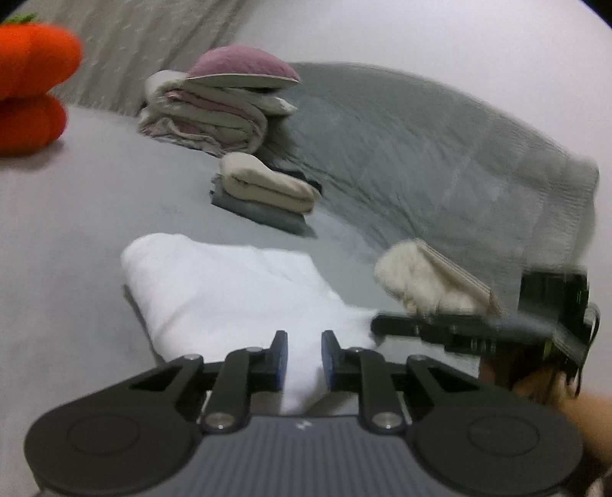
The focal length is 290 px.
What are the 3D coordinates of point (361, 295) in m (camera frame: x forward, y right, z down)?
(0.433, 0.086, 0.072)

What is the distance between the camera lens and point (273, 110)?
1.124 metres

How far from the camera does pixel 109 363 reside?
126 millimetres

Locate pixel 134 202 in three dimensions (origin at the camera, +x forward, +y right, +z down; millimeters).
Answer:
(340, -235, -66)

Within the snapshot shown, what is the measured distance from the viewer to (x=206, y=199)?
49.9 cm

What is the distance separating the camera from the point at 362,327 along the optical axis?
212 mm

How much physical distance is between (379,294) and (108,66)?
2.416 metres

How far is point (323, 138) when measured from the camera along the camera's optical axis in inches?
40.89

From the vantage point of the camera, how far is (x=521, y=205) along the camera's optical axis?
0.604m

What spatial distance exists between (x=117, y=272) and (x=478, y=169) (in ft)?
2.841

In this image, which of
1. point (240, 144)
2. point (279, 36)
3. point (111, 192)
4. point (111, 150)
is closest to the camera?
point (111, 192)

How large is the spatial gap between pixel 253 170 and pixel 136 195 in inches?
8.16

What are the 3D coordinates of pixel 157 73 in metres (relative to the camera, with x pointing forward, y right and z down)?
(1.058, -0.715, -0.868)

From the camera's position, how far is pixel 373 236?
2.539ft

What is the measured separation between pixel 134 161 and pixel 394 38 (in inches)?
49.04

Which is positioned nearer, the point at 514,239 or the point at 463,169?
the point at 514,239

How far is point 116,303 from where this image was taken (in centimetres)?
17.4

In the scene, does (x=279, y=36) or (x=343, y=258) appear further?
(x=279, y=36)

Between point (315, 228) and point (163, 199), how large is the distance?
1.171ft

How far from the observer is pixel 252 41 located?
1.811 m

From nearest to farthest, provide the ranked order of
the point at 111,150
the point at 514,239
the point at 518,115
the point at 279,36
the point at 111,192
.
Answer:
1. the point at 111,192
2. the point at 111,150
3. the point at 514,239
4. the point at 518,115
5. the point at 279,36

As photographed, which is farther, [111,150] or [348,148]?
[348,148]
